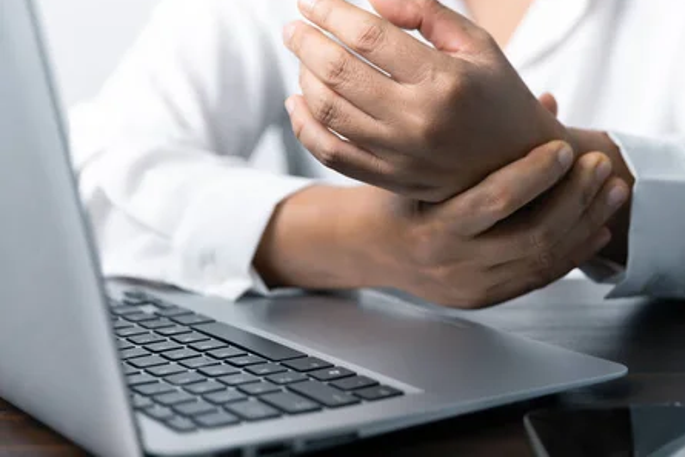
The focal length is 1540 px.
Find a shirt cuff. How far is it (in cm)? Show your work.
Pixel: (659, 219)
Edges: (648, 293), (668, 139)
Size in pixels = sqrt((668 - 648)^2 + (293 - 139)^2) = 155 px
Physical size: about 10.6 cm
Depth = focal length * physical size / size in pixels = 1540 * 10.6 / 155 = 105.3 cm
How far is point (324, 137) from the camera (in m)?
0.893
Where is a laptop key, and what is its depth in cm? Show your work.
Pixel: (250, 342)
Edges: (197, 326), (299, 357)
Size in pixels = sqrt((299 - 197)^2 + (357 - 326)^2) = 107 px
Physical size: about 5.7 cm
Depth = focal length * physical size / size in pixels = 1540 * 5.7 / 107 = 82.0 cm
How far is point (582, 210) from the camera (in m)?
0.932
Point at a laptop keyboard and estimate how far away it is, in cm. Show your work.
Pixel: (220, 371)
Edges: (119, 346), (402, 393)
Size in pixels = sqrt((402 - 119)^2 + (393 - 346)^2) = 287 px
Physical size: about 14.0 cm
Depth = focal length * physical size / size in pixels = 1540 * 14.0 / 287 = 75.1 cm
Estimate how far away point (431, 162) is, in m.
0.870
